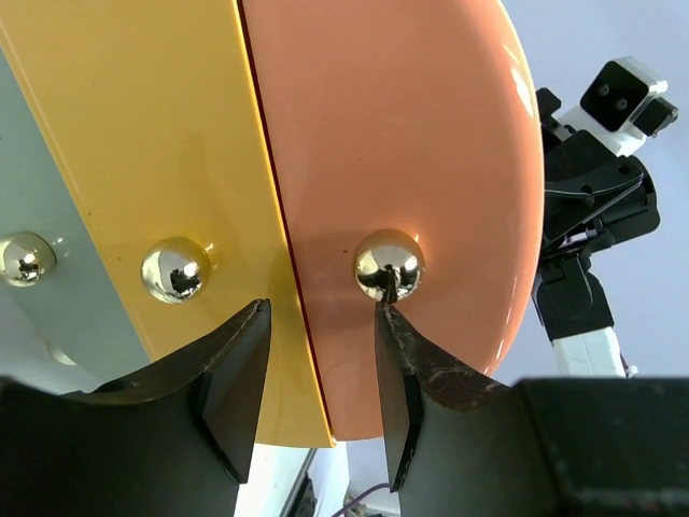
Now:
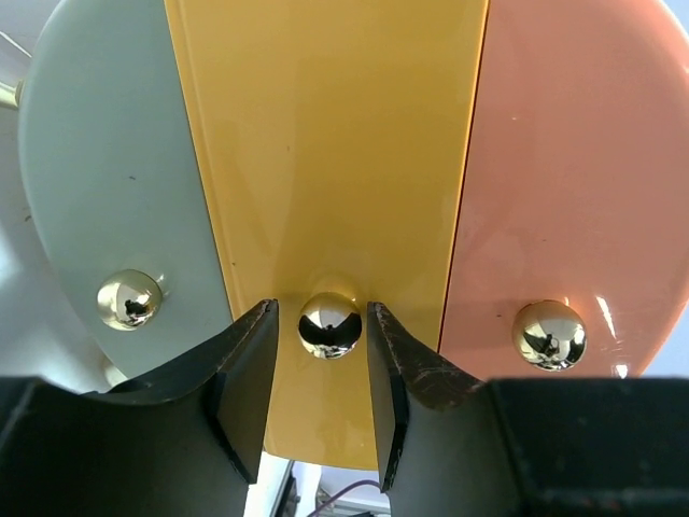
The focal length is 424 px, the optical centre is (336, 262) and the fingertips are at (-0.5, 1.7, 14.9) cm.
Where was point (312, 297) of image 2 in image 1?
[157, 243]
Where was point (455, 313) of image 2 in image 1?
[302, 253]
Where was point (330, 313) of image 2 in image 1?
[170, 256]
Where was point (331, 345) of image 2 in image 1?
[178, 289]
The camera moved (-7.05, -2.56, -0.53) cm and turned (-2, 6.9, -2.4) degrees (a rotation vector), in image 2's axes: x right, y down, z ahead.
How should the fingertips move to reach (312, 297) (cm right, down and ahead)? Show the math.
Match in image 1: (157, 243)
Lens distortion: small
Without the rotation = (157, 243) rotated by (2, -6.9, 2.4) degrees = (94, 217)
Shift in x = 94 − 312 = -218 px
Pixels from centre = 94 − 336 = -242 px
Depth = (focal length × move right − pixels from centre × move ahead) / shift = (424 × (-7.05) − (-242) × (-0.53)) / (-218) = (-2989.2 − 128.26) / (-218) = -3117.46 / (-218) = 14.3 cm
Right of the camera = (x − centre x) × depth / focal length = (312 − 336) × 14.3 / 424 = -0.8 cm
Down from the camera = (y − centre y) × depth / focal length = (297 − 262) × 14.3 / 424 = 1.2 cm
From the fingertips = (right, down, depth) − fingertips = (-0.8, 1.2, 14.3) − (-0.5, 1.7, 14.9) = (-0.3, -0.5, -0.6) cm
Would closing now pinch that exact spot? yes
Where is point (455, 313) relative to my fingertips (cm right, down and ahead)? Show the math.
Match in image 1: (302, 253)
Lens distortion: small
Without the rotation = (302, 253) rotated by (2, -6.9, 2.4) degrees = (251, 235)
Shift in x = 251 − 455 = -204 px
Pixels from centre = 251 − 336 = -85 px
Depth = (focal length × move right − pixels from centre × move ahead) / shift = (424 × (-7.05) − (-85) × (-0.53)) / (-204) = (-2989.2 − 45.05) / (-204) = -3034.25 / (-204) = 14.9 cm
Right of the camera = (x − centre x) × depth / focal length = (455 − 336) × 14.9 / 424 = 4.2 cm
Down from the camera = (y − centre y) × depth / focal length = (313 − 262) × 14.9 / 424 = 1.8 cm
From the fingertips = (right, down, depth) − fingertips = (4.2, 1.8, 14.9) − (-0.5, 1.7, 14.9) = (4.7, 0.1, 0.0) cm
Would closing now pinch that exact spot? maybe
